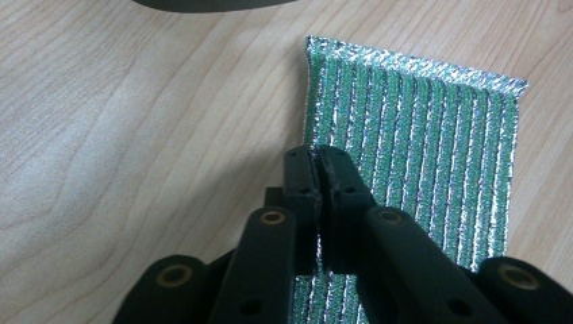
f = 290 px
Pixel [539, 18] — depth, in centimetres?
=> About 15.6 cm.
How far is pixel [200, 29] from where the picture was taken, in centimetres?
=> About 11.2 cm.
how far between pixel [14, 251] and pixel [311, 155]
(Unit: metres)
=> About 0.102 m.
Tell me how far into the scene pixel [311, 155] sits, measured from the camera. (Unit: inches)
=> About 3.9 in.
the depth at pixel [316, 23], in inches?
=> About 4.9 in.
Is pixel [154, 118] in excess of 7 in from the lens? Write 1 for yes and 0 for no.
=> 0
